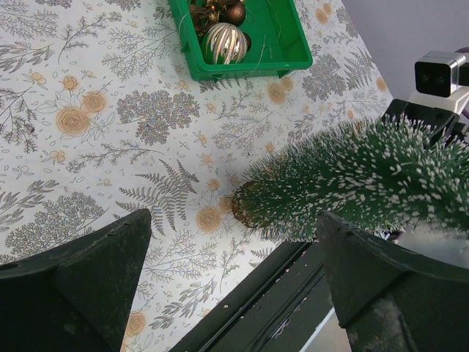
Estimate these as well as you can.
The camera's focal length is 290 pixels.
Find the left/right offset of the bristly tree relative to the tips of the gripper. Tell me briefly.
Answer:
That's 10.4 centimeters right.
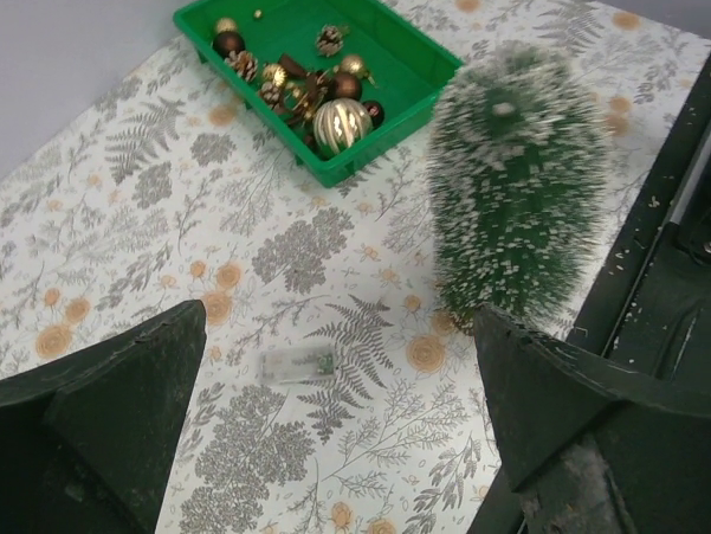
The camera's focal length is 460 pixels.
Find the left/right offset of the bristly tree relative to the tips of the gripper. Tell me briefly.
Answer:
That's 8.1 centimeters right.
